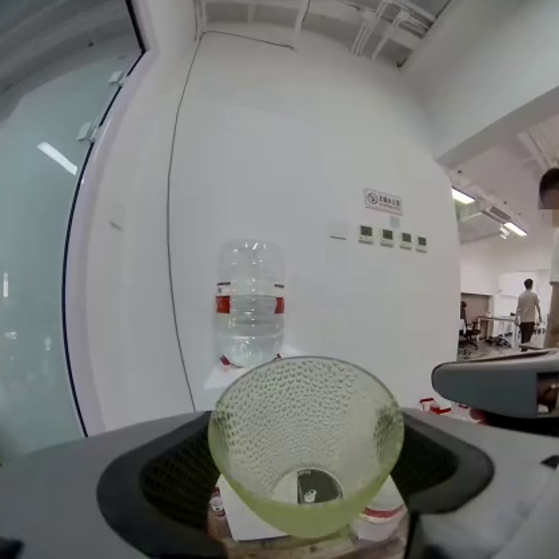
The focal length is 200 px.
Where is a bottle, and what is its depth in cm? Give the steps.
Pixel: (251, 268)
Edge pixels: (216, 304), (283, 304)
Apparent size = 283 - 216 = 67 px
Physical size ≈ 22.9 cm
Distance from the camera = focal length × physical size / apparent size = 200 × 22.9 / 67 = 68.4 cm
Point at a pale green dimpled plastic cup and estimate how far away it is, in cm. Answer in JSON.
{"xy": [295, 415], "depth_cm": 9.8}
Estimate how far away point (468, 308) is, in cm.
427.1
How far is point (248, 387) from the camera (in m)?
0.10
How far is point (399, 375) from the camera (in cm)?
111.2
